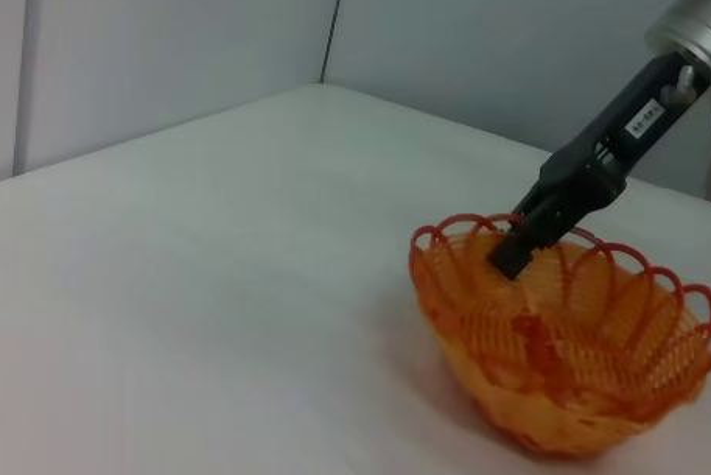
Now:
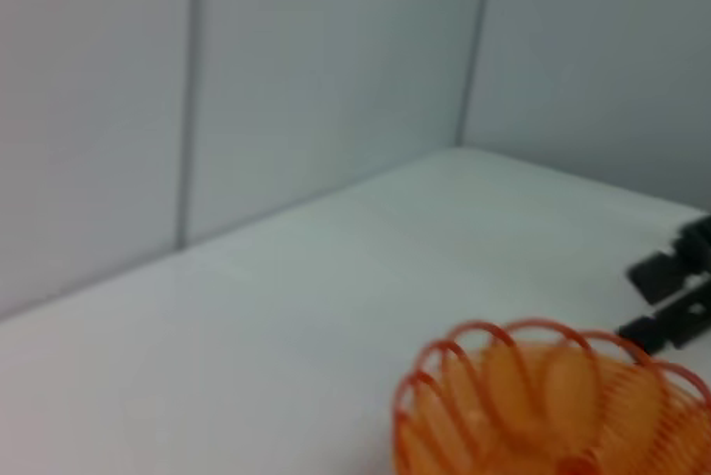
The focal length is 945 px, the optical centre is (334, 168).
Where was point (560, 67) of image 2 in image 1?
[423, 7]
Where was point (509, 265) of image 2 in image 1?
[363, 199]
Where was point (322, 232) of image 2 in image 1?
[175, 163]
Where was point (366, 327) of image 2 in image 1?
[214, 256]
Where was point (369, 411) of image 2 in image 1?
[210, 338]
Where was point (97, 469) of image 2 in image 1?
out of view
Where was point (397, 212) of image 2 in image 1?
[255, 146]
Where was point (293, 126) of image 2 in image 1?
[146, 52]
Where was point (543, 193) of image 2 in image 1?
[402, 132]
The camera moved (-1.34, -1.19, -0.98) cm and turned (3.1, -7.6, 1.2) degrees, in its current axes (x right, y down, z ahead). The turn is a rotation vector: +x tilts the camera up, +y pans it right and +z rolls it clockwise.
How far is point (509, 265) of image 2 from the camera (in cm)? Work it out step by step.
Match in image 1: (363, 199)
Lens distortion: small
Without the rotation = (363, 199) rotated by (-3.1, 7.6, -1.2) degrees = (491, 249)
Disparity in x = 491 - 509 = -18 px
Pixels from centre = 491 - 334 = 157 px
Depth = (focal length × move right - pixels from centre × move ahead) / disparity = (945 × (-1.34) - 157 × (-0.98)) / (-18) = (-1266.3 - (-153.86)) / (-18) = -1112.44 / (-18) = 61.8 cm
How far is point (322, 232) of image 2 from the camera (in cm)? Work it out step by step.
Match in image 1: (175, 163)
Lens distortion: small
Without the rotation = (175, 163) rotated by (-3.1, 7.6, -1.2) degrees = (302, 216)
Disparity in x = 302 - 322 = -20 px
Pixels from centre = 302 - 334 = -32 px
Depth = (focal length × move right - pixels from centre × move ahead) / disparity = (945 × (-1.34) - (-32) × (-0.98)) / (-20) = (-1266.3 - 31.36) / (-20) = -1297.66 / (-20) = 64.9 cm
